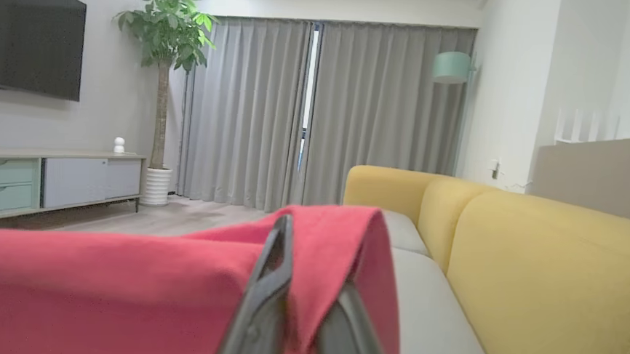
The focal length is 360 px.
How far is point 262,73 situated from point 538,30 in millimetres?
2605

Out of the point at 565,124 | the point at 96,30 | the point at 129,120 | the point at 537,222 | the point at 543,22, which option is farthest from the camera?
the point at 129,120

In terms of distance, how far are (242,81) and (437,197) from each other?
2.585m

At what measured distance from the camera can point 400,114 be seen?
11.677 ft

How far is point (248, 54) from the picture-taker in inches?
151.10

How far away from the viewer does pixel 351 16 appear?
355.9 cm

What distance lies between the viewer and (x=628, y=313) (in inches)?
18.67

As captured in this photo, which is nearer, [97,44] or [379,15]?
[97,44]

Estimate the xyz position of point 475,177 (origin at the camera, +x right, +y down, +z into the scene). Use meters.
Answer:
(1.154, 0.004, 2.648)

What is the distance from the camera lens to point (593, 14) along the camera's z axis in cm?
158.8

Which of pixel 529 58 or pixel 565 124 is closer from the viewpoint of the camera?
pixel 565 124

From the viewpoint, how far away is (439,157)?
350.7 centimetres

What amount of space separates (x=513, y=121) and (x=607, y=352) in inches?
68.63

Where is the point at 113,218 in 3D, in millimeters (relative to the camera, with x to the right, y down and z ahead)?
(-1547, 319, 2667)

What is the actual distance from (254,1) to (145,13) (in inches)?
45.24

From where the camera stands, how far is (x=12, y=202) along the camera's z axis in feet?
6.275

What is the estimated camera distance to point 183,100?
3.965 m

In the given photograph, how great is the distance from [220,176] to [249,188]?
0.363 meters

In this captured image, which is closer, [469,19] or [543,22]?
[543,22]

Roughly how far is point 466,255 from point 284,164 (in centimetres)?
270.4

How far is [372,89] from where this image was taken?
3603 millimetres

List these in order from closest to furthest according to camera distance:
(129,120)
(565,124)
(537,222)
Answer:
1. (537,222)
2. (565,124)
3. (129,120)

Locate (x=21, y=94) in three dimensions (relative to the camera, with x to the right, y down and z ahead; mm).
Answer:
(-1902, -536, 2227)
